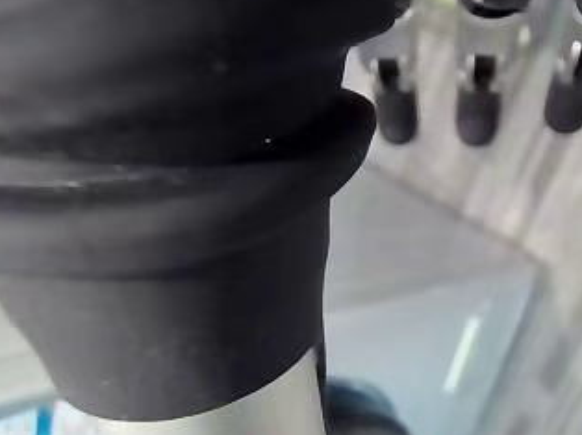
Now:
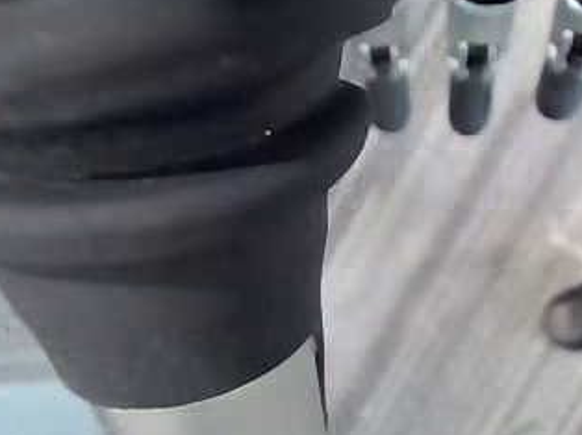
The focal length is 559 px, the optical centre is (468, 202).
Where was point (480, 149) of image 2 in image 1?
out of view
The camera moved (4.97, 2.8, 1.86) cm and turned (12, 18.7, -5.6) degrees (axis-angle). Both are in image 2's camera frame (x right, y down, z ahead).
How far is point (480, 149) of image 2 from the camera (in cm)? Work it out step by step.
In image 1: out of view, so can't triangulate
Estimated depth ≈ 60.1 cm
